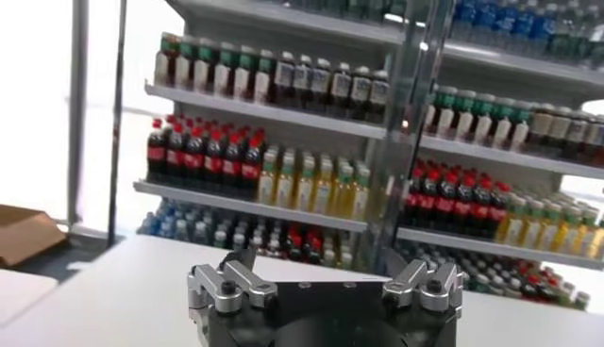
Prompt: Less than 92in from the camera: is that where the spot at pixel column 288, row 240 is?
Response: yes

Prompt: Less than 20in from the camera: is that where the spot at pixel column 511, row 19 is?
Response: no

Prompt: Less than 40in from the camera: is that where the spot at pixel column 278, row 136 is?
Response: no

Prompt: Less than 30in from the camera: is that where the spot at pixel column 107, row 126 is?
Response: no

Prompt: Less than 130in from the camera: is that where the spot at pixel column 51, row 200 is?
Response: yes

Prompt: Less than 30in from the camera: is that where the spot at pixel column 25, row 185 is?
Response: no

